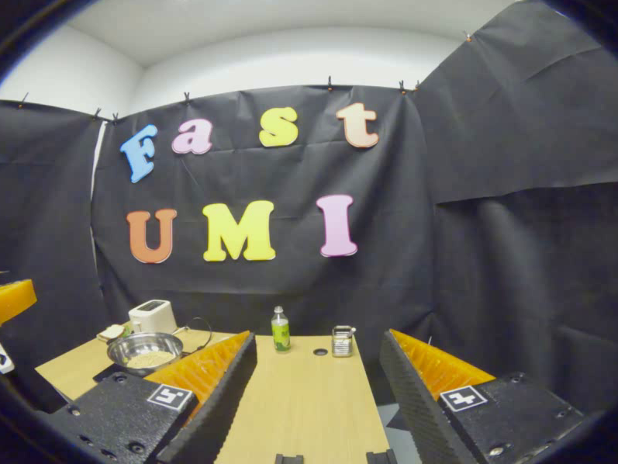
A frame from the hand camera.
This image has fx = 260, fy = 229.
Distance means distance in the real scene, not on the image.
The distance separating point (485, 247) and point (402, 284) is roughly 0.450 m.
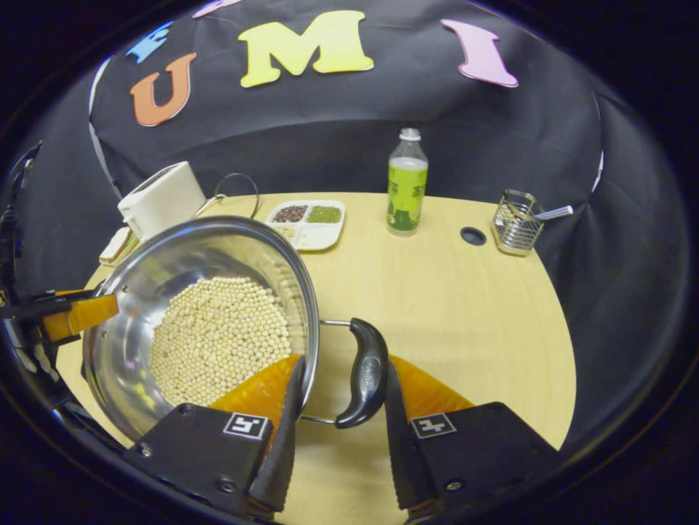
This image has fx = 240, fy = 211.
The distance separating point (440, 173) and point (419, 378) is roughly 0.636 m.
